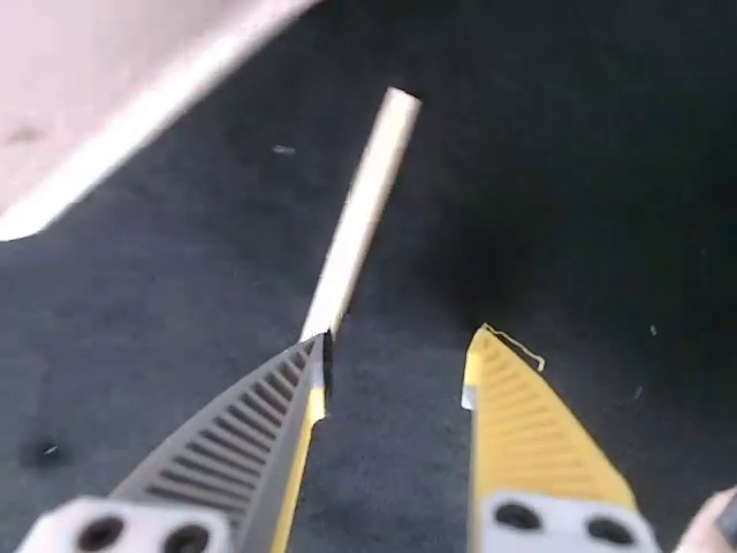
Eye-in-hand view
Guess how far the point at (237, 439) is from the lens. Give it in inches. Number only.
3.7

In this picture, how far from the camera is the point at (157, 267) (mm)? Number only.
156

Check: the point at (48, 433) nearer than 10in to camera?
Yes.

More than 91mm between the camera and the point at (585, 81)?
Yes.

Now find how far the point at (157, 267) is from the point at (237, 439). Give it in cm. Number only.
7.9

